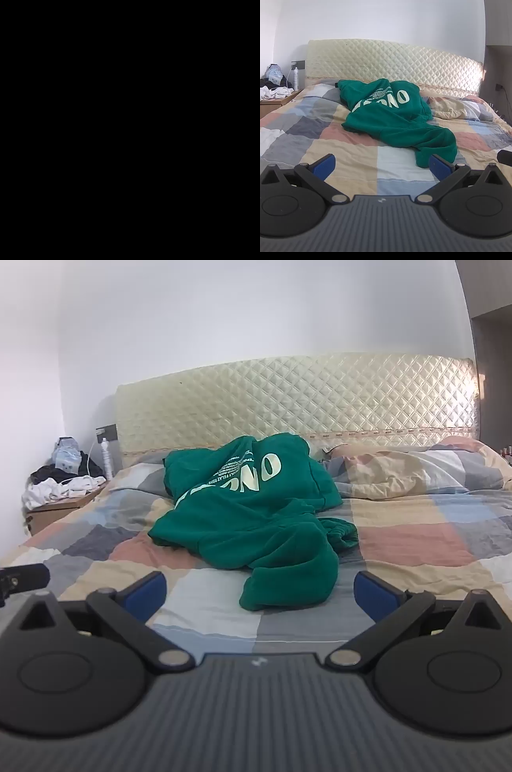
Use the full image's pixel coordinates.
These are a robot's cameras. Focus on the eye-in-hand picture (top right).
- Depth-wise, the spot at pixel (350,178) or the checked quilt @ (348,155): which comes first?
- the spot at pixel (350,178)
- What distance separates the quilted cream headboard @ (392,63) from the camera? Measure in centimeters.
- ~129.0cm
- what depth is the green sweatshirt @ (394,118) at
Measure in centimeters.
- ~71.6cm
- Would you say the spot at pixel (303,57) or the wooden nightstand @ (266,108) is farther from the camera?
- the spot at pixel (303,57)
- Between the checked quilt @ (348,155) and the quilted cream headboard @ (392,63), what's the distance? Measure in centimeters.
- ~105.5cm
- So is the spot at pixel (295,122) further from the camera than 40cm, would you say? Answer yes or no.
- yes
